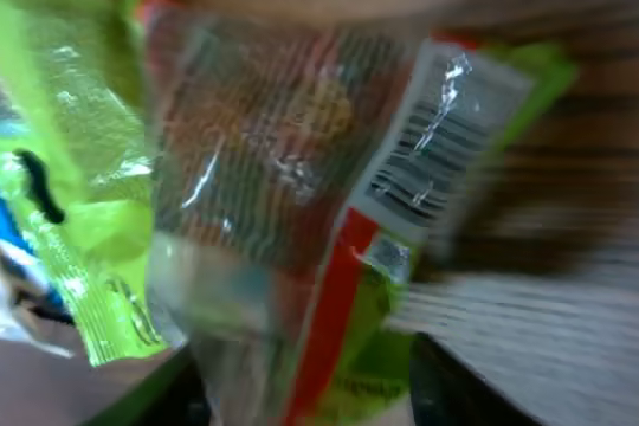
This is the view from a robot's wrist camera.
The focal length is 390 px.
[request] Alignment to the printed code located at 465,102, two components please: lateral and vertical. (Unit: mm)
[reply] Right 30 mm, then up 59 mm.
